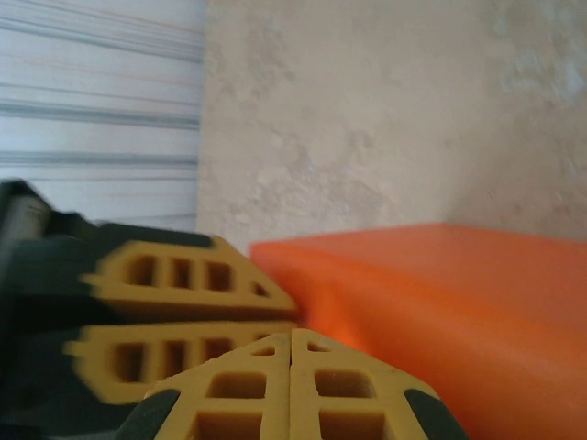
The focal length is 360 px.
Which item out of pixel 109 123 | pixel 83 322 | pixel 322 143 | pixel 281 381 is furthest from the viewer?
pixel 109 123

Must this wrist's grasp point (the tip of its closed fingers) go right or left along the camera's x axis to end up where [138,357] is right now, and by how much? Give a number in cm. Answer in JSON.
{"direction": "left", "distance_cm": 4.4}

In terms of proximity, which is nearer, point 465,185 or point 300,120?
point 465,185

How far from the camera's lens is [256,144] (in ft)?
1.500

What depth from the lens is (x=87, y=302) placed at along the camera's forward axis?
0.339 feet

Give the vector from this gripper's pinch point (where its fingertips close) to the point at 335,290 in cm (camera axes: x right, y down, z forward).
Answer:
(1.2, -1.2, 1.5)

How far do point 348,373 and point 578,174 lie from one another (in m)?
0.177

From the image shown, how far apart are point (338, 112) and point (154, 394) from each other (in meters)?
0.297

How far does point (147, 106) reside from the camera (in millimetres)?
609

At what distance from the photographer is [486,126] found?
8.44 inches

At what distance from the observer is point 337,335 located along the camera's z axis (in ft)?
0.349

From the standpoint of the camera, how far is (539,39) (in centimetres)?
18.8

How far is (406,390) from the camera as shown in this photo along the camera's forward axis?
6.4 centimetres

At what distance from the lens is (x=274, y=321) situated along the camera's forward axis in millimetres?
125

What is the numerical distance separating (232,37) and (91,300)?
479mm

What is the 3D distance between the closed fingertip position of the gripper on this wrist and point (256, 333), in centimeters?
2.1

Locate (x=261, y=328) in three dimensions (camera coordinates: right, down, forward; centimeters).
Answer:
(-0.9, 3.5, 11.3)

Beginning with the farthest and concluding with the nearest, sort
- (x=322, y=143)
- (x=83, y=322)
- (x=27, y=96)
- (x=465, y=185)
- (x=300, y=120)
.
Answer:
(x=27, y=96) > (x=300, y=120) > (x=322, y=143) > (x=465, y=185) > (x=83, y=322)

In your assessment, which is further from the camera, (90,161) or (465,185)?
(90,161)

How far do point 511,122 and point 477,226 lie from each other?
0.209 feet

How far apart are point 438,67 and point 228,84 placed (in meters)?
0.346

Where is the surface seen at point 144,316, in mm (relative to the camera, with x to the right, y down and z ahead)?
(-45, 31, 111)

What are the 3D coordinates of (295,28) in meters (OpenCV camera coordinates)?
(0.005, -0.194, 0.370)

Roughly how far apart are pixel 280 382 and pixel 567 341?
5.2cm

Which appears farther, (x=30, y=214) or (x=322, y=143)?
(x=322, y=143)

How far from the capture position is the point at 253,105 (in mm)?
457

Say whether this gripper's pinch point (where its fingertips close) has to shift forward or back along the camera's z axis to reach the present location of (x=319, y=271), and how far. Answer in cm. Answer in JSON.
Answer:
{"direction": "forward", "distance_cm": 2.4}
